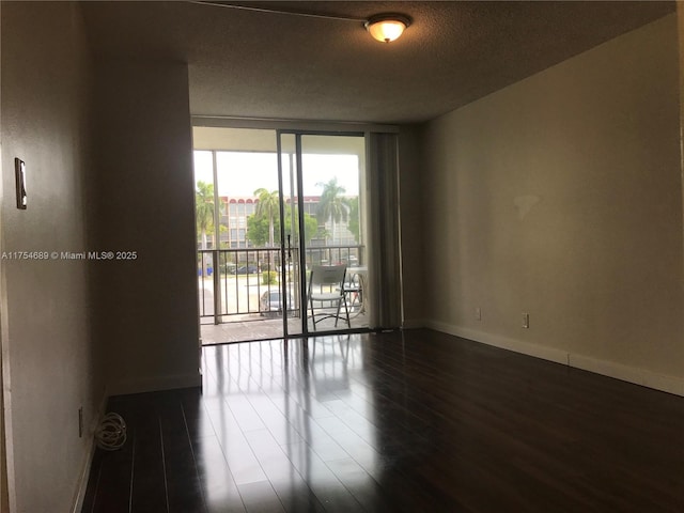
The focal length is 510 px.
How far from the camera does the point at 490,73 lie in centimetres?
392

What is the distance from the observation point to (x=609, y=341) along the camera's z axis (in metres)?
3.46

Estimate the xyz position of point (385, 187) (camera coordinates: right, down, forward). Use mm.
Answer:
(472, -752, 5617)

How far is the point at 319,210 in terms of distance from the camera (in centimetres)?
545

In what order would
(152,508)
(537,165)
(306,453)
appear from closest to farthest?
(152,508), (306,453), (537,165)

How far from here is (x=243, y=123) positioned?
5023 millimetres

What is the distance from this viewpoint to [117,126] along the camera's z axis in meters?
3.43

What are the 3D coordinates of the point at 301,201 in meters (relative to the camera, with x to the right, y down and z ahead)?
(-0.42, -0.57, 5.38)

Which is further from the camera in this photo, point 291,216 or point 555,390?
point 291,216

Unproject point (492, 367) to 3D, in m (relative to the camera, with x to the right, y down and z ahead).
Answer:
(1.12, 0.83, 3.84)

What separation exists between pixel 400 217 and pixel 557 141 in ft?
6.93

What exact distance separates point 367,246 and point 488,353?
1.85m

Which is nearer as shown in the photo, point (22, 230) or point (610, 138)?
point (22, 230)

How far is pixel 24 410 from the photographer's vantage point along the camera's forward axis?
1.16m

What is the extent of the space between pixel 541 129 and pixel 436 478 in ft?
9.60

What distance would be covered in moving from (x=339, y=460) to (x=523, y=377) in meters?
1.75

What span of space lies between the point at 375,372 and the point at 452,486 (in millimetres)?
1810

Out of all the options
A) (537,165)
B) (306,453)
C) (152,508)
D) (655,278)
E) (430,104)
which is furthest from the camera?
(430,104)

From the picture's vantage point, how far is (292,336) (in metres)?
5.36

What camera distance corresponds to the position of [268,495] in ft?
6.48

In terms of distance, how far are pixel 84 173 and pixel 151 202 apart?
31.1 inches

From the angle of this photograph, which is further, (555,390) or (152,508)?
(555,390)

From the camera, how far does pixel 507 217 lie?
4.44m
